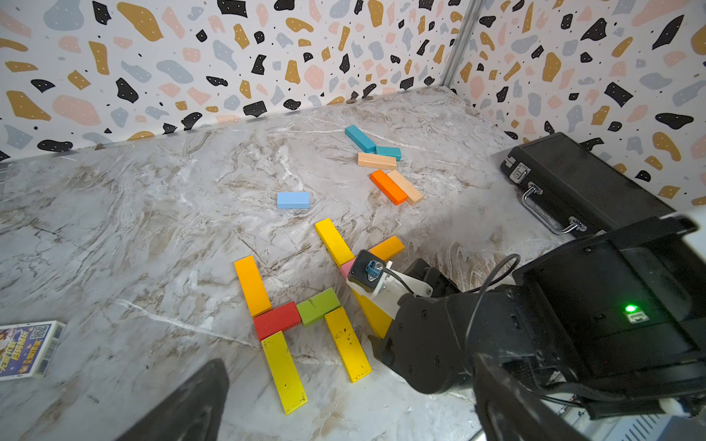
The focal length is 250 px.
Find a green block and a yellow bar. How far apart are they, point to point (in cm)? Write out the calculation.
Green block: at (322, 304), depth ≈ 36.4 cm
Yellow bar: at (288, 382), depth ≈ 30.7 cm
Gap across the image ≈ 8.2 cm
Depth gap = 36.4 − 30.7 = 5.7 cm
Straight-line distance = √(gap across the image² + depth gap²) = √(8.2² + 5.7²) = 10.0 cm
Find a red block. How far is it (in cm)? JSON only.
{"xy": [280, 319], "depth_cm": 34.6}
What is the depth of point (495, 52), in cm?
73.7
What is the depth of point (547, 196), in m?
0.530
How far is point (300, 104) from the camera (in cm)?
66.7
